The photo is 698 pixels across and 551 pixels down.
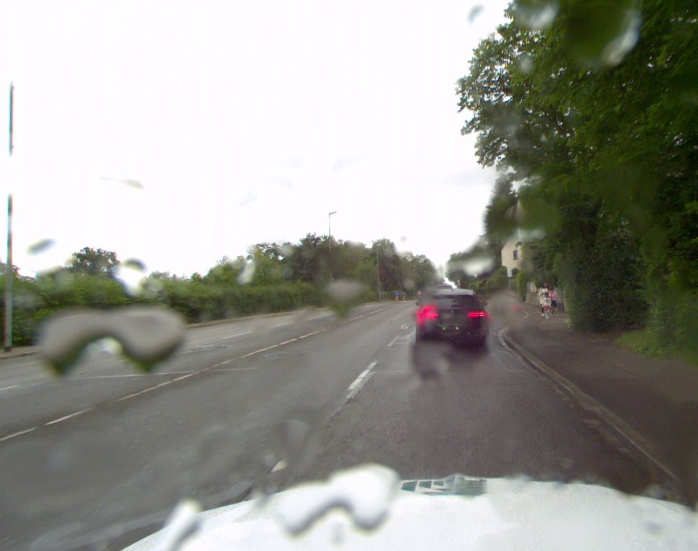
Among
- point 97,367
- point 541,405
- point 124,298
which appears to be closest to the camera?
point 541,405

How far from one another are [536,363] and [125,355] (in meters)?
11.7

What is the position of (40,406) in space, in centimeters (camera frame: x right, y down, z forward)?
(-434, 188, 845)

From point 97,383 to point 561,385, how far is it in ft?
26.9

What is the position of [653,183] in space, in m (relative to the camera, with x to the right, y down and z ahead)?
(5.51, -1.64, 8.65)

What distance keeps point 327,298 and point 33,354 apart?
40128 mm

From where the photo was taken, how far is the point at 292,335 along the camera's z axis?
1922 centimetres

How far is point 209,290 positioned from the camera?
38.5 m

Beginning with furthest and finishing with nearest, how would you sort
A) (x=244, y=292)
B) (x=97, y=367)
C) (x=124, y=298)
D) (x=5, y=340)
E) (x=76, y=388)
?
(x=244, y=292), (x=124, y=298), (x=5, y=340), (x=97, y=367), (x=76, y=388)

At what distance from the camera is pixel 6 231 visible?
20485mm

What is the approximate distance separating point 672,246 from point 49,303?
23.7m

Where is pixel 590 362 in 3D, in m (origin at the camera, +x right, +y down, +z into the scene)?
(4.39, 1.57, 8.83)

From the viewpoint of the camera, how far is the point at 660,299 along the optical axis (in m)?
8.55

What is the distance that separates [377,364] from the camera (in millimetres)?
10552

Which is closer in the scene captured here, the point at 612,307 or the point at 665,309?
the point at 665,309

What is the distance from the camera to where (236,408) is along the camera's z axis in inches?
285

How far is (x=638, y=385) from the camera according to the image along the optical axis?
6.71 metres

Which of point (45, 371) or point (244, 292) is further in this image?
point (244, 292)

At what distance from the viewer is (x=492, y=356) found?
11849 millimetres

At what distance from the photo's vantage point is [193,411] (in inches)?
283

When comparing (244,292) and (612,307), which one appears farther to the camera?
(244,292)

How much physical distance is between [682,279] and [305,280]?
1967 inches

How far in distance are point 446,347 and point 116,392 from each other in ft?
22.0
